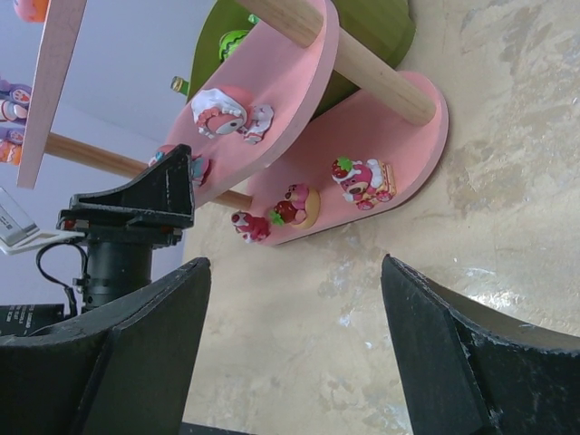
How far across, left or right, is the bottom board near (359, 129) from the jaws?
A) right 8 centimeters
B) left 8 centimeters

A) right 8 centimeters

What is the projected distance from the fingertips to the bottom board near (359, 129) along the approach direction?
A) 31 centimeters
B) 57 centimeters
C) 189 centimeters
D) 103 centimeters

A) 31 centimeters

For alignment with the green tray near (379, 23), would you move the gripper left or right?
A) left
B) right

B) right

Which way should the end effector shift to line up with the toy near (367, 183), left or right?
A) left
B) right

B) right

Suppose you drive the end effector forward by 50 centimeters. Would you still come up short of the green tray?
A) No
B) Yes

A) No

